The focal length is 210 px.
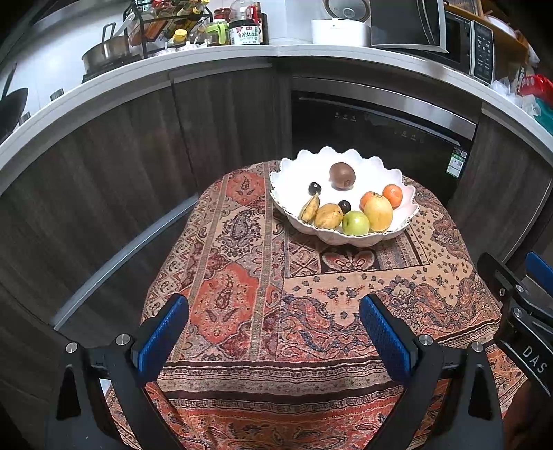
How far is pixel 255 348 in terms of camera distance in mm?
236

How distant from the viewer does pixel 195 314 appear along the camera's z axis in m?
0.271

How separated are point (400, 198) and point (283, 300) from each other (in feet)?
0.973

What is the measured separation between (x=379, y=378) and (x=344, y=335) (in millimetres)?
78

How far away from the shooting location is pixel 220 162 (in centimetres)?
58.6

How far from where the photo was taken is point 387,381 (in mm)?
185

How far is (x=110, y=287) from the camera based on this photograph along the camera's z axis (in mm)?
422

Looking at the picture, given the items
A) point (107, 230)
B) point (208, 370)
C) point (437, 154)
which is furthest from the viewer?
point (437, 154)

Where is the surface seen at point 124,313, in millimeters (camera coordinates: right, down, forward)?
(-442, 231, 482)

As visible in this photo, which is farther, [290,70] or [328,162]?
[290,70]

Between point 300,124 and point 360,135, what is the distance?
0.724ft

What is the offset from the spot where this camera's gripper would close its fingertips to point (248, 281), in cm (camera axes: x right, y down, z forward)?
(-3.7, 3.4, 17.8)

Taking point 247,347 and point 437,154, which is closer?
point 247,347

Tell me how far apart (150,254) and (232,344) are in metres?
0.398

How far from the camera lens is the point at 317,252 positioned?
0.343 m

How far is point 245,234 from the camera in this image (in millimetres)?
377

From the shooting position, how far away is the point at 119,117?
29.5 cm

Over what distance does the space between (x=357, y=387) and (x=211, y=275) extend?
0.858 ft

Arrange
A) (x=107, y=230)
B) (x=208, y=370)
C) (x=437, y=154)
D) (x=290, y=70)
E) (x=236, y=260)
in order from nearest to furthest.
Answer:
(x=208, y=370) < (x=236, y=260) < (x=107, y=230) < (x=437, y=154) < (x=290, y=70)

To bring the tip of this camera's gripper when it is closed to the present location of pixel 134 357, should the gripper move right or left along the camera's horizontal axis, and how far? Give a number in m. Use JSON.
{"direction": "left", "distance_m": 0.050}

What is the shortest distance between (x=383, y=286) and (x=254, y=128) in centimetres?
59.1

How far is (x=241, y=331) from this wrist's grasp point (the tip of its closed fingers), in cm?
15.8

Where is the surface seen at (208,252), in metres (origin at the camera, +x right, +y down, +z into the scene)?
(-0.110, 0.030, 0.350)

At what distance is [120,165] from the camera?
0.348 metres

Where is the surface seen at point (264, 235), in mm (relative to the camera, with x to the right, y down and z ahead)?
(-16, 1, 374)

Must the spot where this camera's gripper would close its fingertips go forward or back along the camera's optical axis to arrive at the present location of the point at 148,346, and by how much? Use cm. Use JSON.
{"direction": "back", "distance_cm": 7.0}
